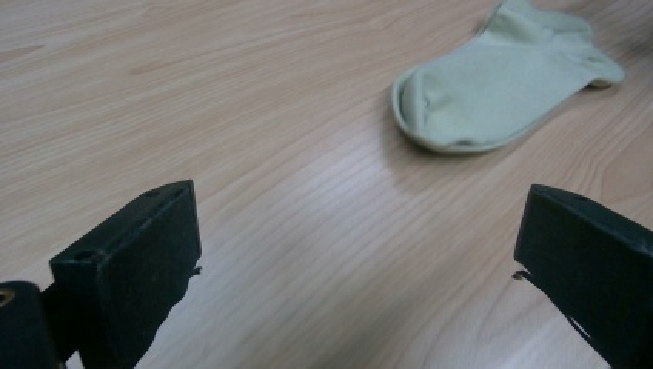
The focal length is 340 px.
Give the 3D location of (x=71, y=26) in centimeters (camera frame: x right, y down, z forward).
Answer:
(-17.3, -10.8, 22.5)

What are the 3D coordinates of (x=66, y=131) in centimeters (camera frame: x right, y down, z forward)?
(-13.6, -2.8, 17.4)

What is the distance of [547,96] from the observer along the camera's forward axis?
0.207 metres

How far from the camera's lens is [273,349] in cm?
12.3

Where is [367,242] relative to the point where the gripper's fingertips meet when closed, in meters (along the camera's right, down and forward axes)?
(0.009, 0.018, 0.037)

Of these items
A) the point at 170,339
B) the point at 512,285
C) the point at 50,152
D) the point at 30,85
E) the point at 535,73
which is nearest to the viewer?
the point at 170,339

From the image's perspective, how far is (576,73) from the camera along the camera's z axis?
0.217 m

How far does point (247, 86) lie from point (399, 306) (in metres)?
0.150

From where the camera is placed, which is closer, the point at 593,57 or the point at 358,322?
the point at 358,322

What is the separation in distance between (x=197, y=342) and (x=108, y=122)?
12.9 centimetres

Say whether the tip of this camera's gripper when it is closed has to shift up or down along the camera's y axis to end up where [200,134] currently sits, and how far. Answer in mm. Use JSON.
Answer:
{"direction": "up", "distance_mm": 35}

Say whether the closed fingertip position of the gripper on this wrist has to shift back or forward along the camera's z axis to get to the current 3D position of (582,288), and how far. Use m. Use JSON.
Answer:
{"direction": "back", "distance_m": 0.041}

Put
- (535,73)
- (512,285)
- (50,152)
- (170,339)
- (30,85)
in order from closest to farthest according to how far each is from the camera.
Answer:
(170,339) < (512,285) < (50,152) < (30,85) < (535,73)

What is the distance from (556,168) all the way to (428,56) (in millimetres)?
110

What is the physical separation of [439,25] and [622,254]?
0.240 m

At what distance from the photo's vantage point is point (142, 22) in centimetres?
23.4

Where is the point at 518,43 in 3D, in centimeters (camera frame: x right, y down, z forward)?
(13.6, -10.1, 23.6)

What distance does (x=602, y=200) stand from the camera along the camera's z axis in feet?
0.569

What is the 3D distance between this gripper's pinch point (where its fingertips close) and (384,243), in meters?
0.045

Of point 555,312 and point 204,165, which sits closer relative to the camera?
point 555,312

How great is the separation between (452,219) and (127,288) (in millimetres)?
139

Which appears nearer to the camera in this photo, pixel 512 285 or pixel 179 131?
pixel 512 285

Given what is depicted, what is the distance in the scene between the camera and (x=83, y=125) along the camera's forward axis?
17.7 cm

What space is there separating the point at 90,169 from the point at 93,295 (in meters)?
0.133

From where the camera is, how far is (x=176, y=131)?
17.9 centimetres

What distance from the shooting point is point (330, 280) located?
0.140 m

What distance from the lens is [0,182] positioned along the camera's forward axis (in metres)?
0.155
